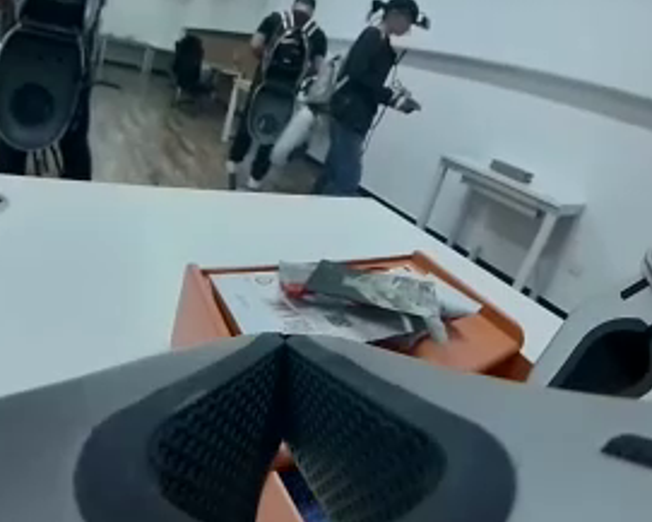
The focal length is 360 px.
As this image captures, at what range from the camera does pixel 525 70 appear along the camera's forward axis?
81.76 inches

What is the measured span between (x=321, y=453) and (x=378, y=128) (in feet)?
10.928

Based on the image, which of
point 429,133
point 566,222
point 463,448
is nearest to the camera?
point 463,448

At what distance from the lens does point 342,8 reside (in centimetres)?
318.5

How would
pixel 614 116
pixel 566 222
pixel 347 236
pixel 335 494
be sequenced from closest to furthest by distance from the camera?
pixel 335 494, pixel 347 236, pixel 614 116, pixel 566 222

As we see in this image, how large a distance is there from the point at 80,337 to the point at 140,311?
0.190 ft

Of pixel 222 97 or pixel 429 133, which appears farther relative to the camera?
pixel 222 97

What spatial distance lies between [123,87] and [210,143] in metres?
2.103

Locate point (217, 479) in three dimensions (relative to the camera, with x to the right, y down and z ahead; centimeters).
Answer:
(-2.4, 5.4, 8.4)

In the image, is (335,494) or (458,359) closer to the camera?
(335,494)

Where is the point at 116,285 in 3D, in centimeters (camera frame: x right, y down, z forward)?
(-19.0, 3.0, 30.9)

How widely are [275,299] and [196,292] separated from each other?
0.050 m

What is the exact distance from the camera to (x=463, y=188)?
251.0cm

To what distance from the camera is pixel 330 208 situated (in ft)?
2.238

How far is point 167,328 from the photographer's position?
293mm

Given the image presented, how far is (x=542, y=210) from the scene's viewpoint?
6.127 ft

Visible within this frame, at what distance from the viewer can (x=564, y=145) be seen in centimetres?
201.6

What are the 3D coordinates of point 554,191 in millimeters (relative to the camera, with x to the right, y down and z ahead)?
(1449, -369, 2119)

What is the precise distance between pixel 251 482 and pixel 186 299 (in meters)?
0.164

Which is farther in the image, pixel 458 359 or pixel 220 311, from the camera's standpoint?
pixel 458 359

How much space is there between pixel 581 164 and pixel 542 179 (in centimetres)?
26.1

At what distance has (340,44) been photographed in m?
3.318

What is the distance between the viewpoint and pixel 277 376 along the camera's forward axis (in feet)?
0.365
